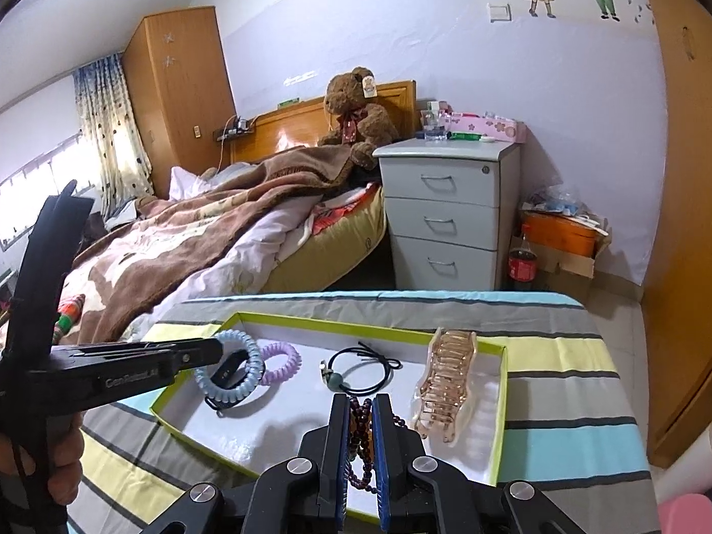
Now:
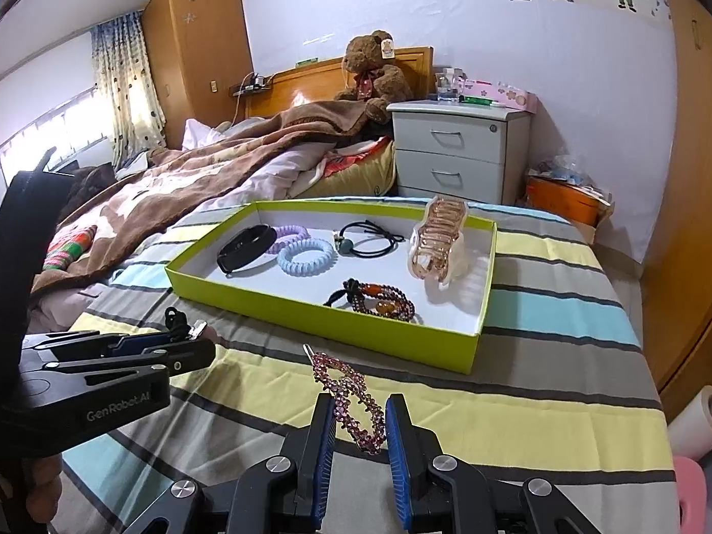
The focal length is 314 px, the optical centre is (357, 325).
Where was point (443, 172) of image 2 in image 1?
[436, 220]
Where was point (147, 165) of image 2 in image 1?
[136, 214]
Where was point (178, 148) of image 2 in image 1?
[165, 197]
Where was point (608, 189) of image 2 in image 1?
[603, 215]
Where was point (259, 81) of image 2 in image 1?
[242, 124]
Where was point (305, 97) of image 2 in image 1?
[289, 140]
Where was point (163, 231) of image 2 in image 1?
[149, 312]
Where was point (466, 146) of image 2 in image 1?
[459, 190]
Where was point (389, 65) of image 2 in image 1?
[372, 105]
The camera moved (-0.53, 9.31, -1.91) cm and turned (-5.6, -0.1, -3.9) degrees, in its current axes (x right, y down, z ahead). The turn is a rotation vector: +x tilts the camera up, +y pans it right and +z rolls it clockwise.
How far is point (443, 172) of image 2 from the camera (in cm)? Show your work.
Match in image 1: (436, 220)
Lens distortion: too large to triangulate
Estimated depth ≈ 90.2 cm
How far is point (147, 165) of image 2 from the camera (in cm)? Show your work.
Match in image 1: (136, 214)
Lens distortion: too large to triangulate
Estimated depth ≈ 181.1 cm
